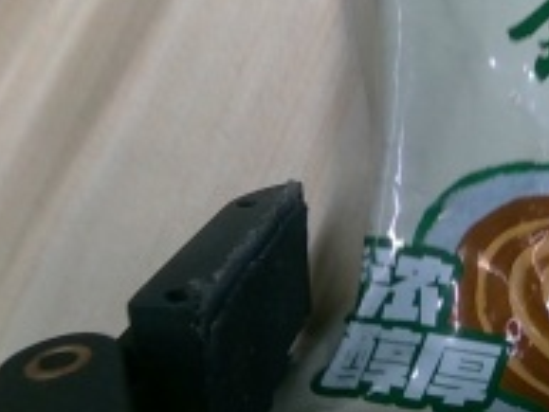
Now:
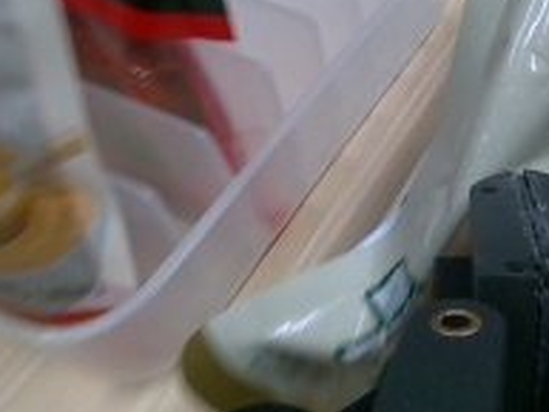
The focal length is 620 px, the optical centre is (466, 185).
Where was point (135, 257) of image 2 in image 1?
out of view
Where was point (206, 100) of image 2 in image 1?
out of view
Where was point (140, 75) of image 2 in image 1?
out of view
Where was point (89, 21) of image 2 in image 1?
out of view
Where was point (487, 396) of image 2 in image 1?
on the gripper
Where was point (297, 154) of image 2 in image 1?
out of view
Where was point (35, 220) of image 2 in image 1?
out of view
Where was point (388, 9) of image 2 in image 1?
out of view
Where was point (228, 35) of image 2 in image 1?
out of view
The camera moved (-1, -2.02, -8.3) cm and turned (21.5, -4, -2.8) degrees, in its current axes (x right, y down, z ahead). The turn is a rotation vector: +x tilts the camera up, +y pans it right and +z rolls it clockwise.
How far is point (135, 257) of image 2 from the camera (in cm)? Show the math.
Same point in image 1: out of view, so can't triangulate
Depth by eye ≈ 16.2 cm
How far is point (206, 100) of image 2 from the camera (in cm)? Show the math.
Same point in image 1: out of view, so can't triangulate
Depth by eye ≈ 18.3 cm
